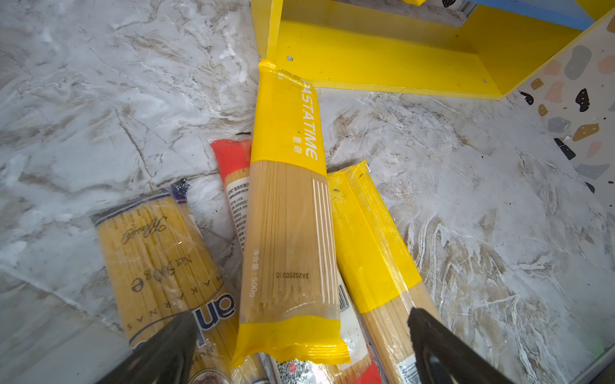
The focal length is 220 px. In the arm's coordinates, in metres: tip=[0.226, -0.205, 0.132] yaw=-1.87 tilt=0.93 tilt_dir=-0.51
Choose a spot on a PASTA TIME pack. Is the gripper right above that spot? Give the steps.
PASTA TIME pack: at (286, 205)
Spot straight below the gripper: (276, 321)
Offset right in the image ≈ 0.005 m
Offset up in the image ≈ 0.085 m
Image right, in the arm's axes = (cos(yaw), sin(yaw)) = (cos(-1.87), sin(-1.87)) = (-0.295, -0.956)
Image up, in the arm's axes = (-sin(yaw), cos(yaw)) = (0.956, -0.295)
Move = offset right · image right + offset up · image up = 0.005 · (-0.295, -0.956) + 0.085 · (0.956, -0.295) = (0.080, -0.030) m
New position = tip + move = (0.226, -0.205) + (0.080, -0.030) = (0.306, -0.235) m
Length of the move = √(0.080² + (-0.030)²) = 0.085 m
Lined up (within 0.02 m)? 0.085 ≥ 0.02, so no
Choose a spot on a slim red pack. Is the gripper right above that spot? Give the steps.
Slim red pack: at (231, 159)
Spot straight below the gripper: (276, 321)
Offset right in the image ≈ -0.049 m
Offset up in the image ≈ 0.139 m
Image right, in the arm's axes = (cos(yaw), sin(yaw)) = (cos(-1.87), sin(-1.87)) = (-0.295, -0.956)
Image up, in the arm's axes = (-sin(yaw), cos(yaw)) = (0.956, -0.295)
Move = offset right · image right + offset up · image up = -0.049 · (-0.295, -0.956) + 0.139 · (0.956, -0.295) = (0.147, 0.006) m
New position = tip + move = (0.226, -0.205) + (0.147, 0.006) = (0.373, -0.199) m
Length of the move = √(0.147² + 0.006²) = 0.147 m
Lined up (within 0.02 m)? 0.147 ≥ 0.02, so no
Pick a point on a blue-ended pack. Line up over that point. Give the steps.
Blue-ended pack: at (156, 253)
Spot straight below the gripper: (276, 321)
Offset right in the image ≈ -0.094 m
Offset up in the image ≈ 0.045 m
Image right, in the arm's axes = (cos(yaw), sin(yaw)) = (cos(-1.87), sin(-1.87)) = (-0.295, -0.956)
Image up, in the arm's axes = (-sin(yaw), cos(yaw)) = (0.956, -0.295)
Move = offset right · image right + offset up · image up = -0.094 · (-0.295, -0.956) + 0.045 · (0.956, -0.295) = (0.071, 0.077) m
New position = tip + move = (0.226, -0.205) + (0.071, 0.077) = (0.297, -0.128) m
Length of the move = √(0.071² + 0.077²) = 0.105 m
Lined up already (within 0.02 m)? 0.105 ≥ 0.02, so no
